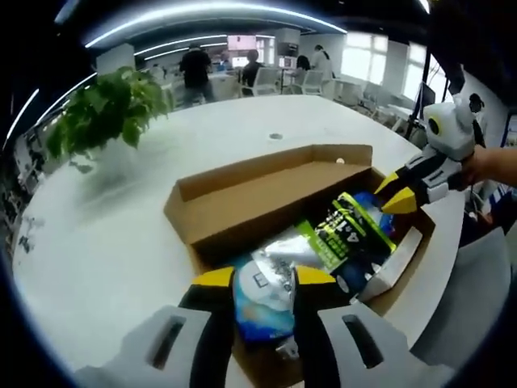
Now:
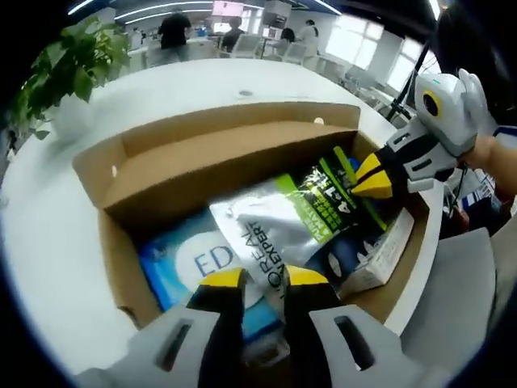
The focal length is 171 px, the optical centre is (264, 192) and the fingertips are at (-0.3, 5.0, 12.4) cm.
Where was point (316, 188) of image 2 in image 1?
[328, 226]
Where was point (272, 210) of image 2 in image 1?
[294, 248]
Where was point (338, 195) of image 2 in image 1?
[348, 227]
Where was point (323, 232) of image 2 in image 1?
[332, 261]
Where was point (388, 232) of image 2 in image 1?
[395, 250]
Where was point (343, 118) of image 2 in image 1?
[359, 157]
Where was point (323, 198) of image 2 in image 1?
[334, 233]
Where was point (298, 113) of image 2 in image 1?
[323, 155]
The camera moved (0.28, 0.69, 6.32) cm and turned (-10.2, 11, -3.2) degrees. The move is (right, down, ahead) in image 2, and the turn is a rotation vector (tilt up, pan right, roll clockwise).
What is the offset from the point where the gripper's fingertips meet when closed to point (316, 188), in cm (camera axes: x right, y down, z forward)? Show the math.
Same point in image 1: (328, 226)
Lens distortion: too large to triangulate
Depth ~ 16.2 cm
Right of the camera = (x - centre x) * depth / focal length = (316 - 264) * 16.2 / 171 = 4.9 cm
Down from the camera = (y - centre y) * depth / focal length = (188 - 192) * 16.2 / 171 = -0.4 cm
From the fingertips = (right, down, depth) - fingertips = (4.9, -0.4, 16.2) - (-0.3, 5.0, 12.4) = (5.2, -5.4, 3.8) cm
Would the fingertips close on that exact spot? no
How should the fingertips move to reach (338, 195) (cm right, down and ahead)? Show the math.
Same point in image 1: (348, 227)
Lens distortion: too large to triangulate
Depth ~ 16.2 cm
Right of the camera ~ 7.4 cm
Down from the camera ~ 0.2 cm
From the fingertips = (right, down, depth) - fingertips = (7.4, 0.2, 16.2) - (-0.3, 5.0, 12.4) = (7.7, -4.8, 3.8) cm
Would the fingertips close on that exact spot? no
